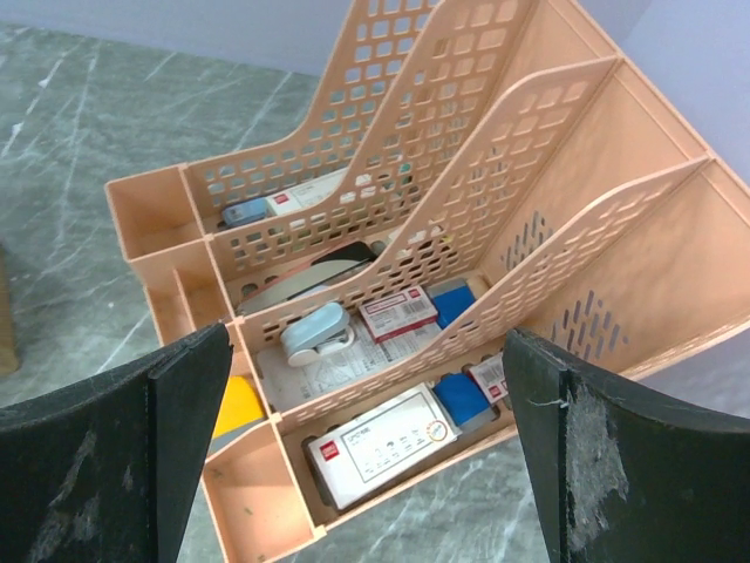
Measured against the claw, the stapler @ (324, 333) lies left.
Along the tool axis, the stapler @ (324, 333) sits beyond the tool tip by one hundred thirty-two millimetres.
